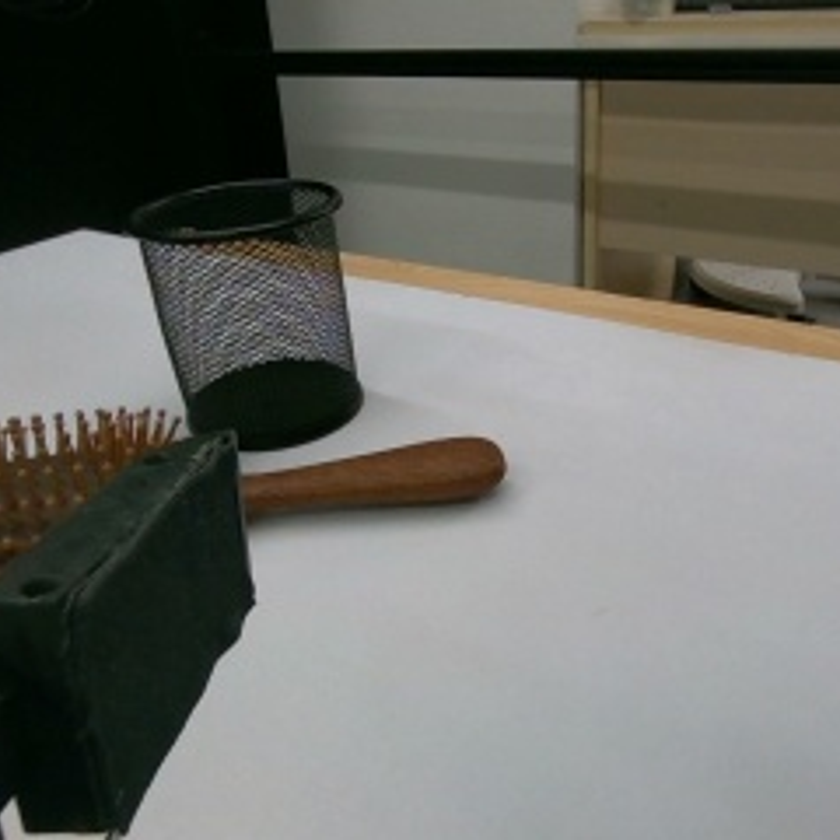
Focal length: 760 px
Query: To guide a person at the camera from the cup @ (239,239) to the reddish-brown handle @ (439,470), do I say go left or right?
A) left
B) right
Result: B) right
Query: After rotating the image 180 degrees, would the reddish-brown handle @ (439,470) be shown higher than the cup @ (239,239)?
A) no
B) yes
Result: B) yes
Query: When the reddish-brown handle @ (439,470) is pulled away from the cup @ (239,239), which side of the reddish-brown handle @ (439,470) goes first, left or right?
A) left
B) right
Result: B) right
